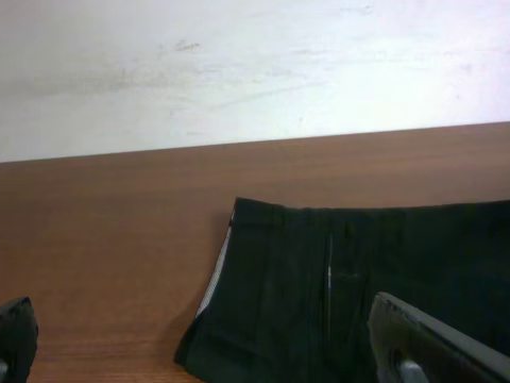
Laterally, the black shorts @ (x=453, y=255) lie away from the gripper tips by 9.7in to the right.
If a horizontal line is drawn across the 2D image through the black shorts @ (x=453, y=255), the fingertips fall below it.
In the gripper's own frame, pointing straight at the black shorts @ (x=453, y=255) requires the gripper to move down.
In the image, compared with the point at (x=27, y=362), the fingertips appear higher.
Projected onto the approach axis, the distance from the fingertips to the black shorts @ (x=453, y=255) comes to 8.1in.
